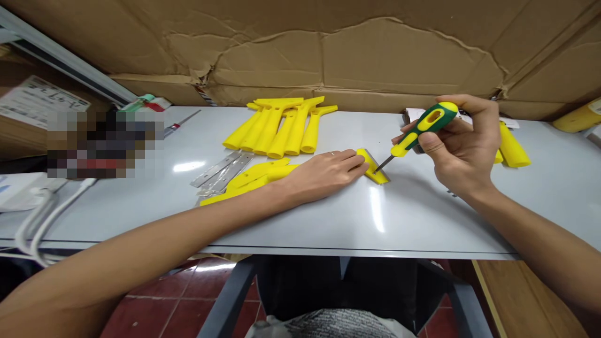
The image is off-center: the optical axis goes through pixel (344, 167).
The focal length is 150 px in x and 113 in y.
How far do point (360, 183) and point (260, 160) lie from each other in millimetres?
199

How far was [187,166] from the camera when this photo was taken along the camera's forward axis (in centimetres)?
27.8

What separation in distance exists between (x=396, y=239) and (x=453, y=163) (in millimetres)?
157

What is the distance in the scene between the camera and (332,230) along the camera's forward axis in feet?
0.72

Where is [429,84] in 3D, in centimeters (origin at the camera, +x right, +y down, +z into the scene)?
(18.6, -24.1, 32.8)

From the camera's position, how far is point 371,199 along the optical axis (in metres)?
0.25

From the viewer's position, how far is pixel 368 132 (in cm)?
33.1

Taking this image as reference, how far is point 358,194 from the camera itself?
249 millimetres

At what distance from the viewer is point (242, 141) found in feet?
0.93

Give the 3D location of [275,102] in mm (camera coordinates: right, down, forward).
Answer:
(-152, -190, 331)

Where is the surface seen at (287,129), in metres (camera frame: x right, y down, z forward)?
(-0.113, -0.101, 0.301)

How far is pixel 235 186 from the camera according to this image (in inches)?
10.09

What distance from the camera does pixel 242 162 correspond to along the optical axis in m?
0.28

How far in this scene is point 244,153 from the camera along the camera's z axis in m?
0.30

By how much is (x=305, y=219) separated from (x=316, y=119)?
27.0 centimetres

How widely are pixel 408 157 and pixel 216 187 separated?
35.1 centimetres

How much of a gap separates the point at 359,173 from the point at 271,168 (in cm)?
16.2

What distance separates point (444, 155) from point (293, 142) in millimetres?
241
